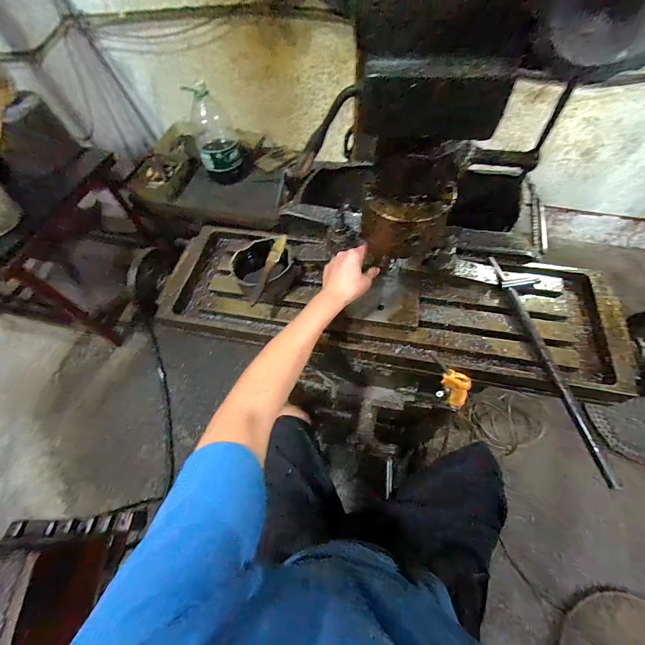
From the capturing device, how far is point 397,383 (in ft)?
2.067

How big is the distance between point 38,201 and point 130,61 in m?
0.887

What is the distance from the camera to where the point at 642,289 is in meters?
1.606

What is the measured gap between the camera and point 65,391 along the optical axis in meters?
1.451

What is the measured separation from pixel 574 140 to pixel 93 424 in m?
2.525

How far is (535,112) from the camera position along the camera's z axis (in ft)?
4.007

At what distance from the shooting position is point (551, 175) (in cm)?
144.4

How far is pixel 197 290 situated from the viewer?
625 millimetres

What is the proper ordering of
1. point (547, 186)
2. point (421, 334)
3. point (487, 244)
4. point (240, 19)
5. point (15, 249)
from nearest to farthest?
point (421, 334)
point (487, 244)
point (15, 249)
point (240, 19)
point (547, 186)

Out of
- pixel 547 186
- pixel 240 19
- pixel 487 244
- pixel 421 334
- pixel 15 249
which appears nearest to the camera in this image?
pixel 421 334

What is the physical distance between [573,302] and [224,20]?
5.528ft

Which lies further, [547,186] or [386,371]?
[547,186]

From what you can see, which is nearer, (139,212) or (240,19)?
(240,19)

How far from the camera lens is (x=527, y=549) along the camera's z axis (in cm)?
108.9

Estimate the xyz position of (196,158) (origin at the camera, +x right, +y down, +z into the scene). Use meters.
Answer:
(-0.578, -0.751, 1.401)

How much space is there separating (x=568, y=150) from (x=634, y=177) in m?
0.336

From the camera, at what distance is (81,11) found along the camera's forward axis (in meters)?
1.370

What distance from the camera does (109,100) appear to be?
162.1 centimetres

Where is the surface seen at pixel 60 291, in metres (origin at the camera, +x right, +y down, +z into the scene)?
(-1.290, -0.152, 1.511)

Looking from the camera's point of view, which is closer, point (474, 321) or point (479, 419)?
point (474, 321)

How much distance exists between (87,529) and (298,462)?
407 millimetres

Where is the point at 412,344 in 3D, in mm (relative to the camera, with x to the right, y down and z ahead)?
(155, 37, 525)

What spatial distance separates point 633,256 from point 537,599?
1639 millimetres
